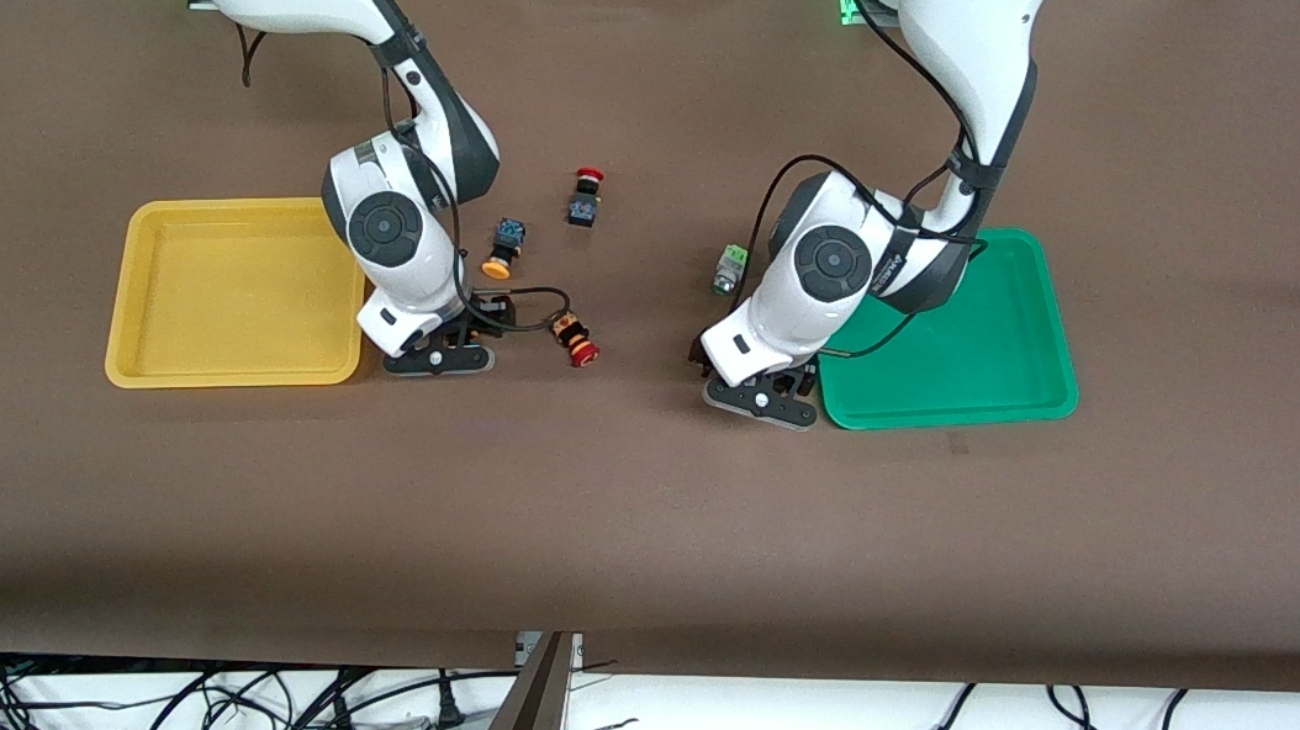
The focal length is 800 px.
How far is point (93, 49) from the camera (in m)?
1.234
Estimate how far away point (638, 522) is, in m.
1.008
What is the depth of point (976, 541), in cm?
99.9
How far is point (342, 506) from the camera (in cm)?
101.3
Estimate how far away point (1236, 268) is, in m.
1.118
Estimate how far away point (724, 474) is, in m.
1.028
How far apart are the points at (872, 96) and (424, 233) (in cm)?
77.9
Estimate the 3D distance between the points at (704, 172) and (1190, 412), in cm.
70.9
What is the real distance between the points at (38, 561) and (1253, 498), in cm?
152.2
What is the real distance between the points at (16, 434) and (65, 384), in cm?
8.4
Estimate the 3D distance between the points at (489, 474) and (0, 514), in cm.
61.4
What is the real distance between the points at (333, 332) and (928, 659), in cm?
84.6
